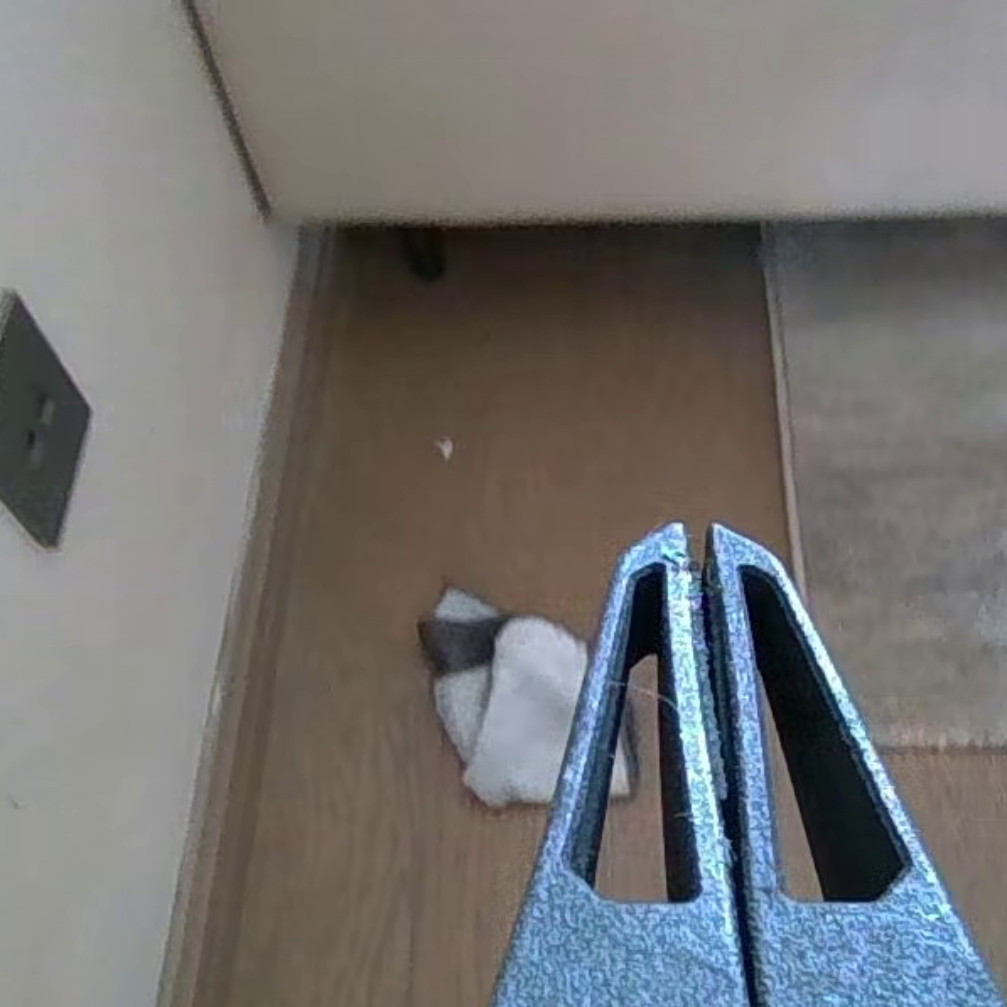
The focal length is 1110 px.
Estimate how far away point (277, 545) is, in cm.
84.4
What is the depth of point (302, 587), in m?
0.86
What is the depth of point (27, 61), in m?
0.49
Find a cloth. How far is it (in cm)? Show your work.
Position in the image: (515, 709)
Opposite edges: (464, 783), (513, 615)
Size in pixels = sqrt((513 - 464)^2 + (783 - 615)^2) = 175 px
True size ≈ 12.4 cm
Distance from the camera = focal length * true size / size in pixels = 1110 * 12.4 / 175 = 78.7 cm
